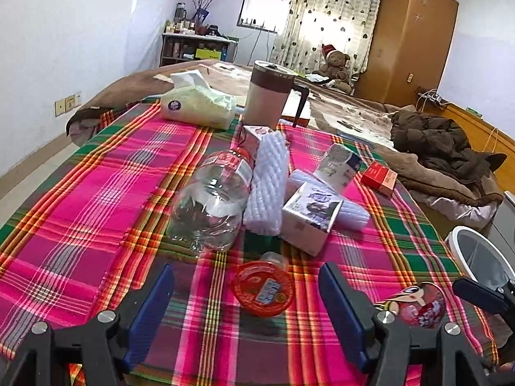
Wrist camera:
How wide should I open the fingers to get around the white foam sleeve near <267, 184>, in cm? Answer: It measures about 3.1 cm.
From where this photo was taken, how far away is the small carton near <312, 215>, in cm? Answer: It's about 22.9 cm away.
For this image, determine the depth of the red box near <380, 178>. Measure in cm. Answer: Maybe 39.3 cm.
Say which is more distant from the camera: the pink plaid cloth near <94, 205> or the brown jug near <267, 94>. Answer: Farther: the brown jug
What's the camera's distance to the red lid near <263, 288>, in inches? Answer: Depth: 6.4 in.
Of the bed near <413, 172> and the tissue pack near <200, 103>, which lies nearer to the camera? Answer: The tissue pack sits closer.
